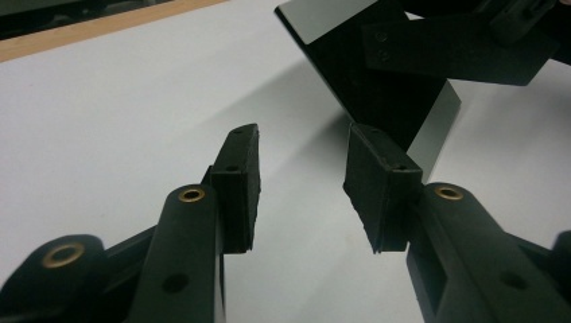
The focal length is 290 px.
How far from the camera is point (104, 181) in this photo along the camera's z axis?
0.191 metres

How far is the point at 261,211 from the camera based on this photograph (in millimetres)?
187

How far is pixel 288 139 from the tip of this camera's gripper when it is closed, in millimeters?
130

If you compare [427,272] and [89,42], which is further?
[89,42]

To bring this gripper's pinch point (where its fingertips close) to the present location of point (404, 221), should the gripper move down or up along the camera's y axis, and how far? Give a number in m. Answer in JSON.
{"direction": "down", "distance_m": 0.021}

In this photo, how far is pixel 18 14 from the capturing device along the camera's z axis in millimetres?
1304

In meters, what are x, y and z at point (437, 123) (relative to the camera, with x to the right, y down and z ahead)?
(0.132, -0.034, 0.254)

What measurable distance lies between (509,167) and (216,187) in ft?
0.860

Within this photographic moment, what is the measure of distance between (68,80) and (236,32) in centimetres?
19.0

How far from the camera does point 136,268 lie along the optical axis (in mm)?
67

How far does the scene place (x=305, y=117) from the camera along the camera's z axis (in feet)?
0.849

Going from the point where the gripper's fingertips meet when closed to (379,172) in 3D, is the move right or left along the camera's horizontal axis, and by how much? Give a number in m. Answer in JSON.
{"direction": "right", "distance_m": 0.022}

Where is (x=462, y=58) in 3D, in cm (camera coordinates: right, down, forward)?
(12.9, -7.6, 21.2)

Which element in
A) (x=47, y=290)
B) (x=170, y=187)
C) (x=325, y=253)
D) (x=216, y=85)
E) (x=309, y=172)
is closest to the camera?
(x=47, y=290)

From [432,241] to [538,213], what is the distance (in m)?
0.210

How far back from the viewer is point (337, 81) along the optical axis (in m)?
0.201

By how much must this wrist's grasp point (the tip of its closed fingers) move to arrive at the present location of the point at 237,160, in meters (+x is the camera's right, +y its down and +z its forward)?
(-0.019, 0.004, -0.020)

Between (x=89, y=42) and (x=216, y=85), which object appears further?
(x=89, y=42)

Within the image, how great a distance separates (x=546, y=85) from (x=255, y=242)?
410 millimetres

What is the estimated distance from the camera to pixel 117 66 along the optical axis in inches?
11.24

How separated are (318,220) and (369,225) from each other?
0.099m

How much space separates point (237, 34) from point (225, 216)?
0.328 meters

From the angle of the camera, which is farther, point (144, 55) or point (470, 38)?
point (144, 55)

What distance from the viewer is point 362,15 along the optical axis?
0.211 metres

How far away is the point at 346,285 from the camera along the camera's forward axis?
159 mm

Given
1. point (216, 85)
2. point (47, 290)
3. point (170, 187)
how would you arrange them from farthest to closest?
1. point (216, 85)
2. point (170, 187)
3. point (47, 290)

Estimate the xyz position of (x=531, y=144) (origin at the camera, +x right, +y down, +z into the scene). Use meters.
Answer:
(0.227, -0.016, 0.268)
